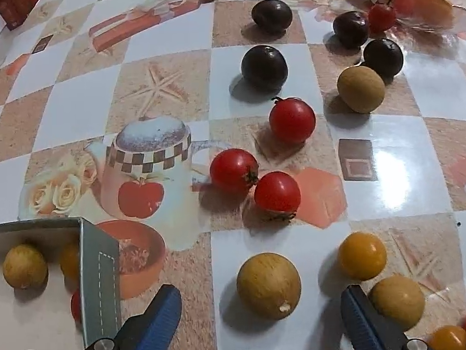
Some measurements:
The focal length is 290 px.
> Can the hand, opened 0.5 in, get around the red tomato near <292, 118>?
nope
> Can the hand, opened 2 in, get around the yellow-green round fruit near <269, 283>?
yep
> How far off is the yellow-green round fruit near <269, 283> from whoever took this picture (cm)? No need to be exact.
10 cm
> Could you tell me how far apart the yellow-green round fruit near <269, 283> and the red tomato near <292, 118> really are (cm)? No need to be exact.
8 cm
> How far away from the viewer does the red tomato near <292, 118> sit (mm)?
131 mm
